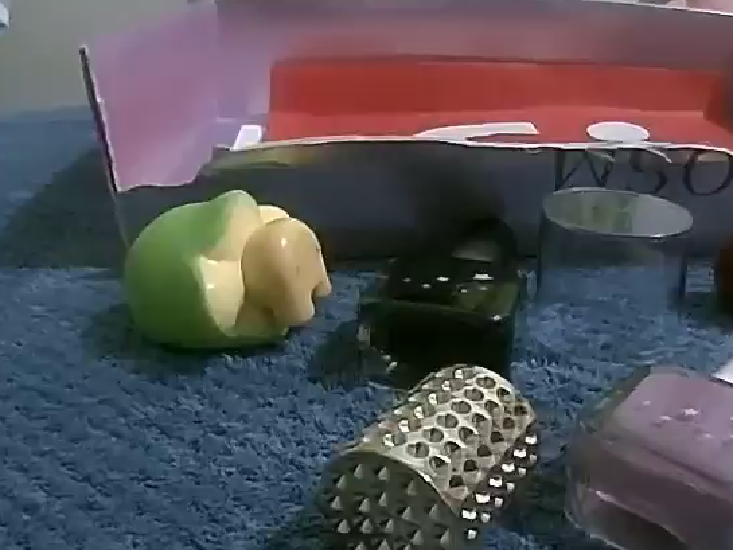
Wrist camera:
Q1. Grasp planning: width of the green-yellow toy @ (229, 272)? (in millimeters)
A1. 47 millimeters

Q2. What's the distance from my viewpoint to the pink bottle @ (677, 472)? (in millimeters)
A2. 127 millimeters

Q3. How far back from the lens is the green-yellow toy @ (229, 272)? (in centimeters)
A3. 18.3 centimeters

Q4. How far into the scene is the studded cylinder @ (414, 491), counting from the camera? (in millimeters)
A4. 121 millimeters

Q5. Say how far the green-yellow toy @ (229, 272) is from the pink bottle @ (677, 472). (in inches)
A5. 4.2 inches

